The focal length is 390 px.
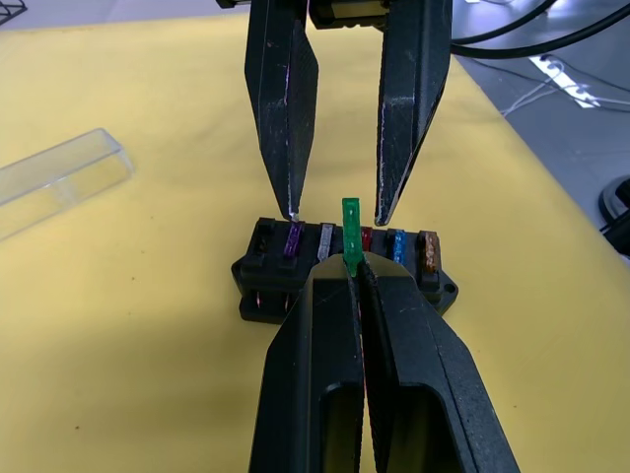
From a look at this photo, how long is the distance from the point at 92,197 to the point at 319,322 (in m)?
0.227

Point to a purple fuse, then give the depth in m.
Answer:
(292,239), 0.171 m

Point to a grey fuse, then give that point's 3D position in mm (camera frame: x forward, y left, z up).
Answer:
(326, 241), at (170, -5, -2)

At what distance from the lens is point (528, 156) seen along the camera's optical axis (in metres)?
0.255

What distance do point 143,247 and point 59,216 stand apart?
0.065 m

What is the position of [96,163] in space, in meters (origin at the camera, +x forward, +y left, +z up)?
(0.254, 0.145, 0.049)

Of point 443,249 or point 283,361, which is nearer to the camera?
point 283,361

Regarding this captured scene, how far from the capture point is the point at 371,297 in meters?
0.075

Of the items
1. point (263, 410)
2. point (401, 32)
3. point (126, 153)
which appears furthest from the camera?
point (126, 153)

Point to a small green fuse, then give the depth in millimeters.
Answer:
(351, 231), 93 millimeters

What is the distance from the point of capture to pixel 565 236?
0.679 ft

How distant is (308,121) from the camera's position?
0.128 metres

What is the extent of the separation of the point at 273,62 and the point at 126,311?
140mm

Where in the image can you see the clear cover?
[59,178]

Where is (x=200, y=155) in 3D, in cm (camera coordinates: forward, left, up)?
(26.6, 7.9, 5.6)

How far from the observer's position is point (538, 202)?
226 mm

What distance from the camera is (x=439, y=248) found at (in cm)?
17.0

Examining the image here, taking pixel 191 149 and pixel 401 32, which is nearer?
pixel 401 32

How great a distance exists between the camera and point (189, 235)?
0.714 ft

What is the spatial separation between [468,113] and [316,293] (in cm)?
26.7

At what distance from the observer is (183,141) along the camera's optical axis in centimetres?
27.7
